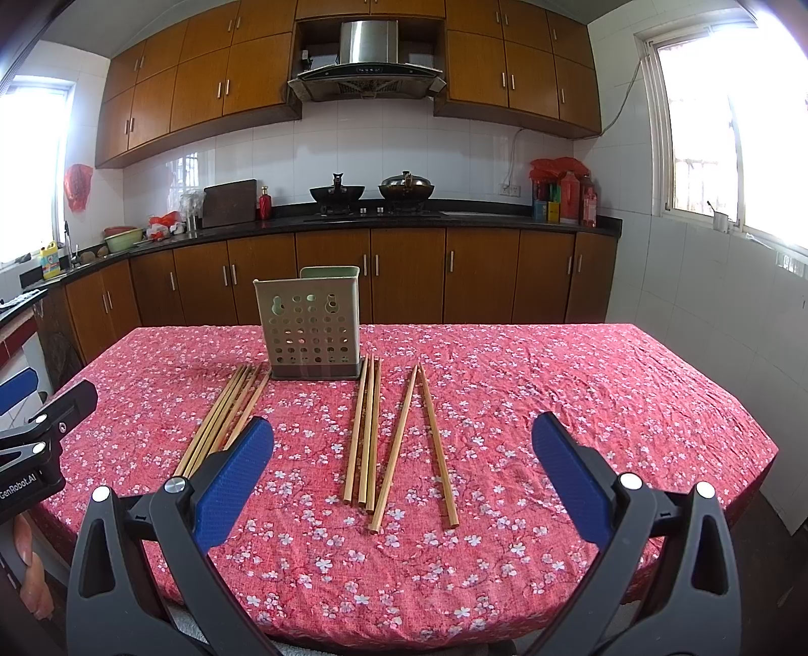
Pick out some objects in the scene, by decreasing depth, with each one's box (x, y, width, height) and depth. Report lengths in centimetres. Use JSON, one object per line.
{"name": "red plastic bag", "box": [529, 157, 61, 25], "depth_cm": 185.9}
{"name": "red bottle", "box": [259, 186, 13, 35], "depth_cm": 182.2}
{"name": "dark cutting board", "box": [202, 179, 55, 49], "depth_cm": 180.8}
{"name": "gas stove", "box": [320, 199, 121, 20], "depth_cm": 176.8}
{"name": "black wok", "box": [310, 174, 55, 31], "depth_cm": 156.4}
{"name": "utensil holder basket", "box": [254, 266, 107, 114], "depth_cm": 39.3}
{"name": "wooden chopstick", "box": [183, 367, 67, 110], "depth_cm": 28.6}
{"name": "wooden chopstick", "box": [370, 364, 48, 169], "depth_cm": 21.5}

